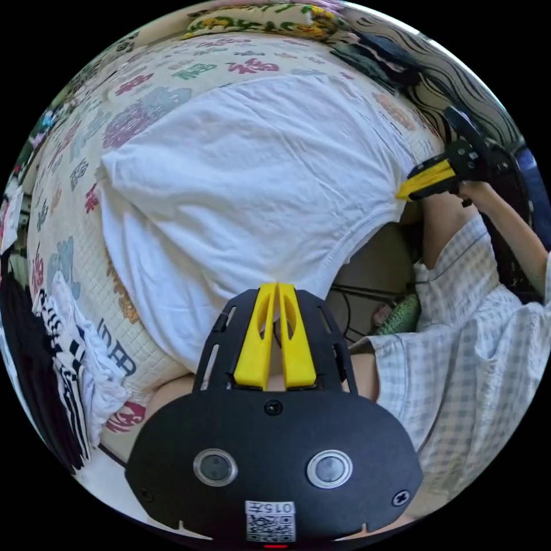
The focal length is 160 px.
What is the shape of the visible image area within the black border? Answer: The visible image area is roughly circular.
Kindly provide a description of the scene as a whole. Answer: A fisheye view shows a bed with a pale cover bearing colourful motifs and characters, on which a large white garment has been laid out. A person in light checked clothing sits at the right and holds a gripper with yellow jaws against the fabric, while a similar gripper occupies the foreground. Dark, white and striped fabrics lie at the left side.
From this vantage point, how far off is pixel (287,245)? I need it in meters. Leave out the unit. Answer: 0.238
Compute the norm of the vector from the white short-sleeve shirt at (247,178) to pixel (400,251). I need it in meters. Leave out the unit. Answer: 1.590
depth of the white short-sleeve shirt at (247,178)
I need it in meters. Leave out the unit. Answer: 0.215
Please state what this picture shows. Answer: The picture shows a white garment spread out on a patterned bed cover, with a person holding a black and yellow gripper at its edge and another such gripper in the foreground.
